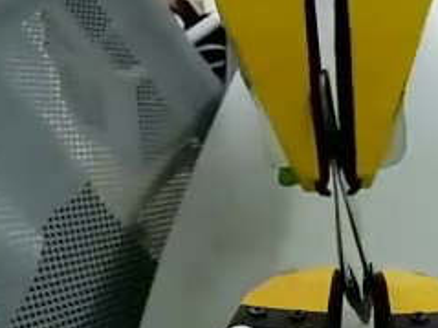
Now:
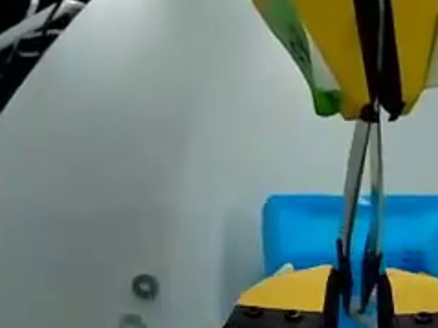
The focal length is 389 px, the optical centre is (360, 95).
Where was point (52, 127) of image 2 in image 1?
hidden
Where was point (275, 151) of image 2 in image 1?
out of view
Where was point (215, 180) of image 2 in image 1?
out of view
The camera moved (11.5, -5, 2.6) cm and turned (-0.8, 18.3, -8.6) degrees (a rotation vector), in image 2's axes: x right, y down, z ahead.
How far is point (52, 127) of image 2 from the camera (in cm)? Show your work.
In image 1: hidden, so can't triangulate
Depth ≈ 23.7 cm
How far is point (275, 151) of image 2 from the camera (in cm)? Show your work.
In image 1: out of view, so can't triangulate
Depth ≈ 29.8 cm
